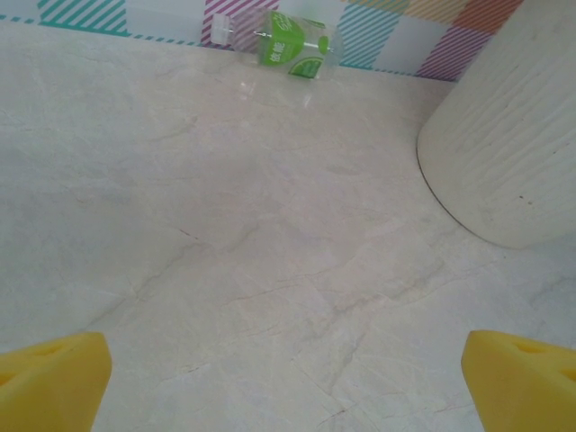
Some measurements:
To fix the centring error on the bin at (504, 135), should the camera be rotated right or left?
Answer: Right
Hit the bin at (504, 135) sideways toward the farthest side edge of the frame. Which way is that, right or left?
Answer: Left
